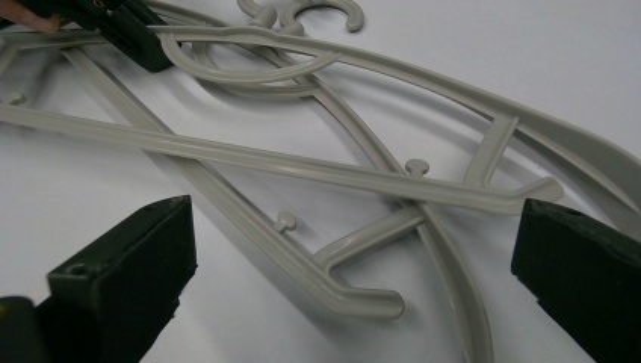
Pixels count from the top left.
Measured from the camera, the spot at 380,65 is 21.1 cm away.
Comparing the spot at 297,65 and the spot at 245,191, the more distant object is the spot at 297,65.
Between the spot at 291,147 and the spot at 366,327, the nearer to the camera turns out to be the spot at 366,327.
